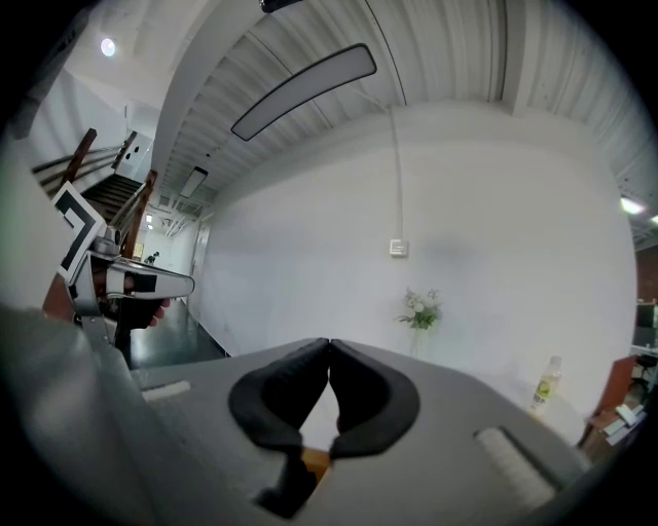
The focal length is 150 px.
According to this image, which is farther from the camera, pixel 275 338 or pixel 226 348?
pixel 226 348

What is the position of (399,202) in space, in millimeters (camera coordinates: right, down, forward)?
(397, -348, 817)

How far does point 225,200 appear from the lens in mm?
2269

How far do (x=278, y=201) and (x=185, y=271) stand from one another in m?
3.631

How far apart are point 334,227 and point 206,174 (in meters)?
2.024

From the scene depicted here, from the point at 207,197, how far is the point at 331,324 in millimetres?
3518

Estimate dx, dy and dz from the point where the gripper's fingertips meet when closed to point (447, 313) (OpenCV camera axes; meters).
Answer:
(0.559, 0.185, 0.503)

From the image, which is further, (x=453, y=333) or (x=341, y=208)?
(x=341, y=208)

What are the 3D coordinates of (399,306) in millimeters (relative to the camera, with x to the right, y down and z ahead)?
(350, 220, 734)

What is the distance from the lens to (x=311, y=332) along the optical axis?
3.213 feet

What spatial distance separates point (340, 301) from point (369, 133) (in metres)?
1.294

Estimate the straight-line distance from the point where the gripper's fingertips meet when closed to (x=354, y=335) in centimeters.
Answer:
81.8

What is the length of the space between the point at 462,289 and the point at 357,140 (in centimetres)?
127.1

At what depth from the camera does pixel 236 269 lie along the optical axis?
1.617 meters

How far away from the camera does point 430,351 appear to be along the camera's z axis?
0.613 metres

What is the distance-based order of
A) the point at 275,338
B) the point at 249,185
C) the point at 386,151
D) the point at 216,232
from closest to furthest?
the point at 386,151, the point at 275,338, the point at 249,185, the point at 216,232

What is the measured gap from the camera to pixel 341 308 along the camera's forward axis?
89.8cm

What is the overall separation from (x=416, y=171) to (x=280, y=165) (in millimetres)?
1438

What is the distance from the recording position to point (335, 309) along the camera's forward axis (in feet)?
3.004

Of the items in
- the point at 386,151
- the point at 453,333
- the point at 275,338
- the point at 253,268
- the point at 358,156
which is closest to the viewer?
the point at 453,333

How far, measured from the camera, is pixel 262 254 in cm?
139.1

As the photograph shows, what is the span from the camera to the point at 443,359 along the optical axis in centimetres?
57.3

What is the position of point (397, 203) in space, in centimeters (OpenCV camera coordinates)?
(38.7, -34.3, 82.3)

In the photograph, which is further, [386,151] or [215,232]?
[215,232]

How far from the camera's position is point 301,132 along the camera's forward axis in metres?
1.340

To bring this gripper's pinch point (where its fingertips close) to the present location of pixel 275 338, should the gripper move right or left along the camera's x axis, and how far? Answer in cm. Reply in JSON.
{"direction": "left", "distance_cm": 43.9}

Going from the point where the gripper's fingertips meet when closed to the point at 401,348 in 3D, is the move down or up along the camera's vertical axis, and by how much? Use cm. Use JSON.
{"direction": "down", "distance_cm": 38.0}
